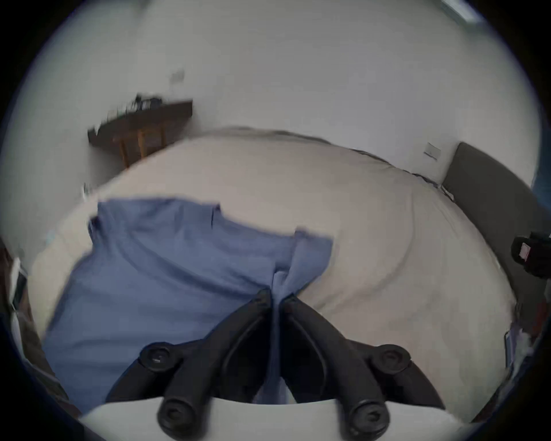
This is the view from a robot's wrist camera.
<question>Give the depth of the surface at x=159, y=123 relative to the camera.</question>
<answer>Close to 0.802 meters.</answer>
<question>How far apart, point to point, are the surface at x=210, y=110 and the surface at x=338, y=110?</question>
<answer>Straight line: 0.981 meters.</answer>
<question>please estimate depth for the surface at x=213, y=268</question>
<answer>That's 0.242 meters.</answer>
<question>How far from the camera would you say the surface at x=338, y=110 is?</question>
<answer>Its depth is about 0.909 meters.</answer>
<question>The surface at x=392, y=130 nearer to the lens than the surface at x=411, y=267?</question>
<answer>no</answer>
